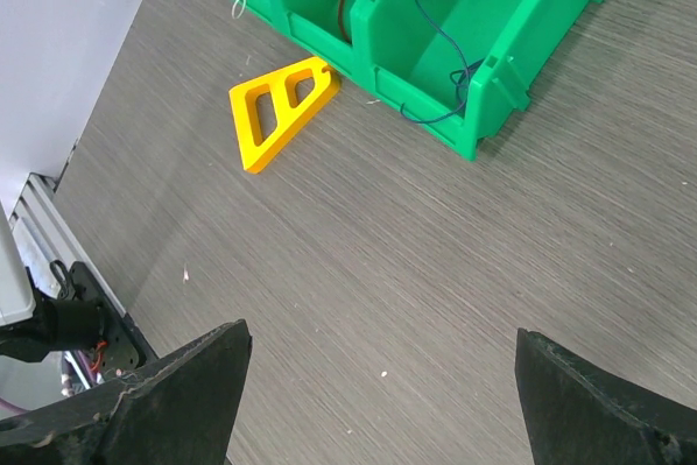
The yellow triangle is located 38.6 cm from the end effector's fingertips.
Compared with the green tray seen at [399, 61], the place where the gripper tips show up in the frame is lower.
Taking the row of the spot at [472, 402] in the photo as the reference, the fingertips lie above it.
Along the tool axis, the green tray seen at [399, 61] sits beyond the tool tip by 32.2 cm.
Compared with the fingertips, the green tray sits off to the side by 1.0 cm right.
